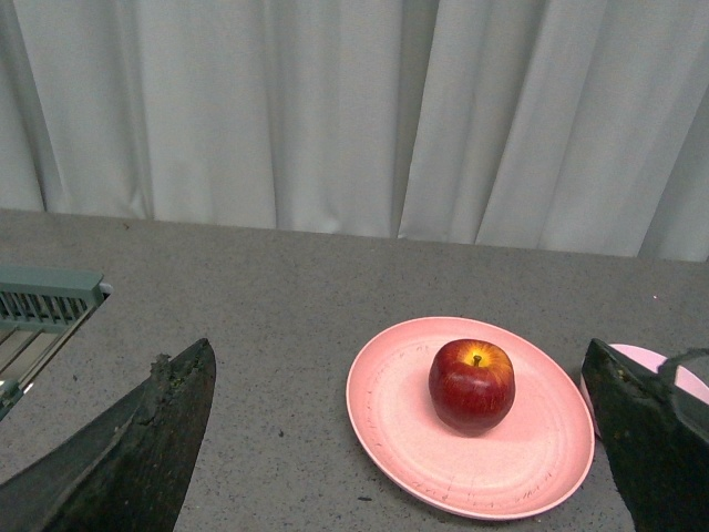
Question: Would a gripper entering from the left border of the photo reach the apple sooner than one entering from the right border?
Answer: no

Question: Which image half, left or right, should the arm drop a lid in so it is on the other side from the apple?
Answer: left

